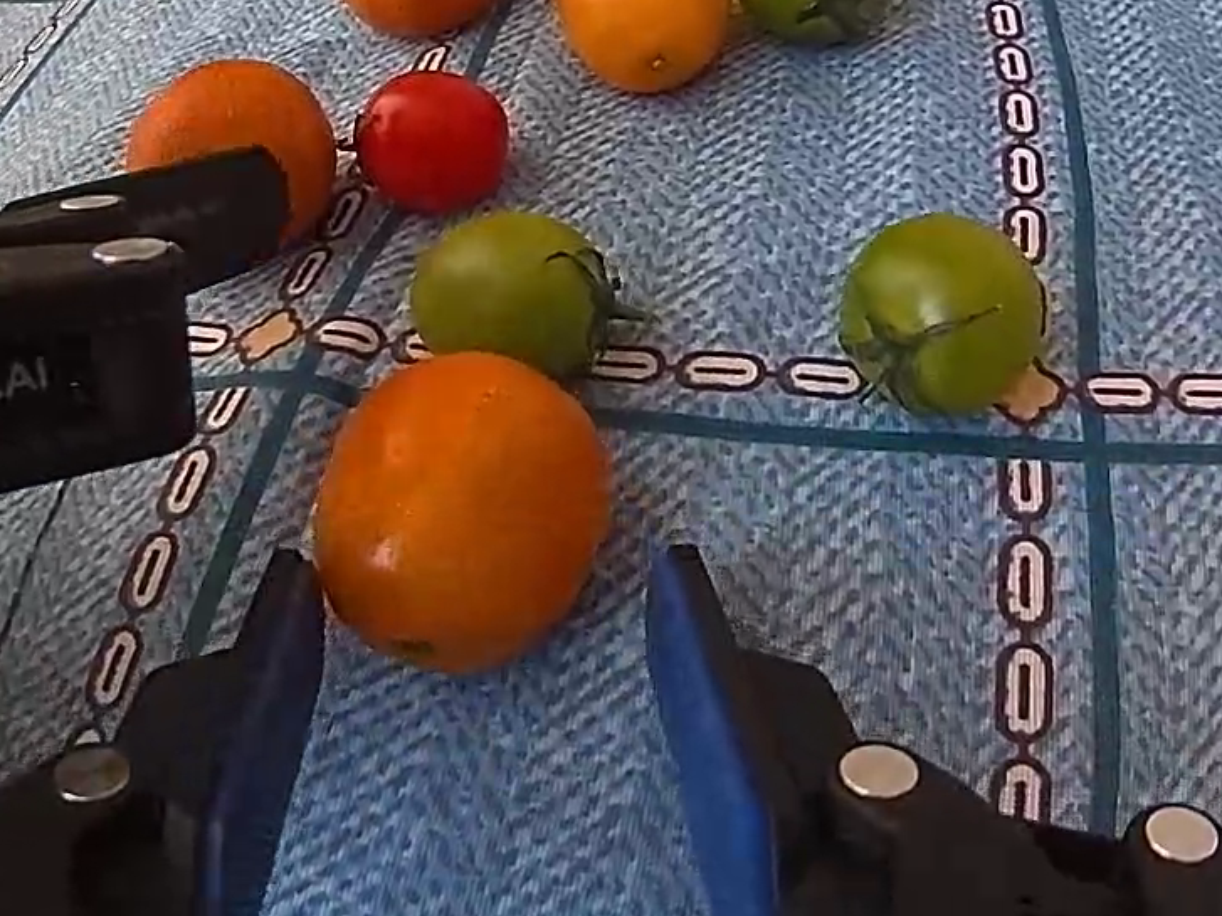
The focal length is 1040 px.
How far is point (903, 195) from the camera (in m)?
0.17
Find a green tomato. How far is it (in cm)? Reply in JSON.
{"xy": [947, 300], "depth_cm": 12.6}
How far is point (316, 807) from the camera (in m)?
0.12
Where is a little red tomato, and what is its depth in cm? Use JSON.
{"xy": [432, 140], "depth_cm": 17.9}
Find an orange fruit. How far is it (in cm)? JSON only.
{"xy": [461, 496], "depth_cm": 11.9}
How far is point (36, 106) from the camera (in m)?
0.25
